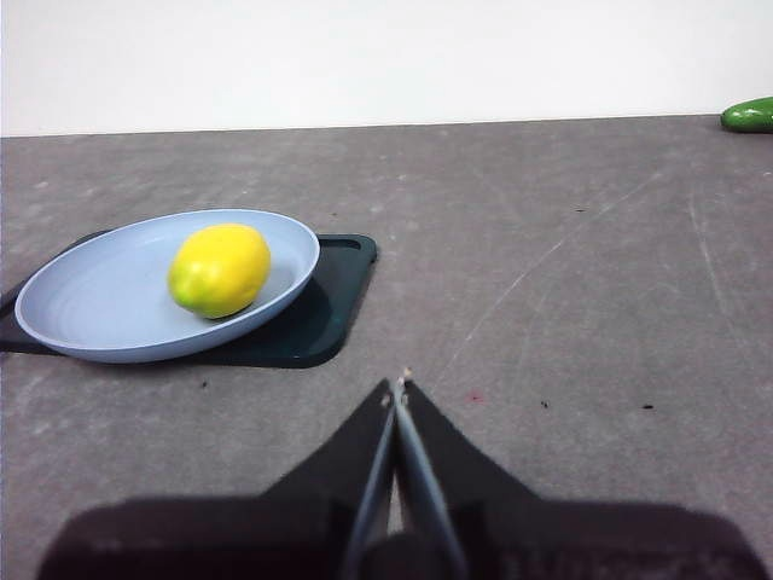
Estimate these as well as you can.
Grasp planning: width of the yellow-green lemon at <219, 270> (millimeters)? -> I'd estimate 56mm.
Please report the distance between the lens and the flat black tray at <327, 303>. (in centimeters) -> The camera is 38.3cm from the flat black tray at <327, 303>.
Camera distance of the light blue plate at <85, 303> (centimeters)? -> Roughly 39.0cm from the viewpoint.
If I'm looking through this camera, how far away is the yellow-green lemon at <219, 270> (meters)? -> Estimated at 0.339m.
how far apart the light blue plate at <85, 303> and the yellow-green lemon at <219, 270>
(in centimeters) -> They're about 12.5cm apart.
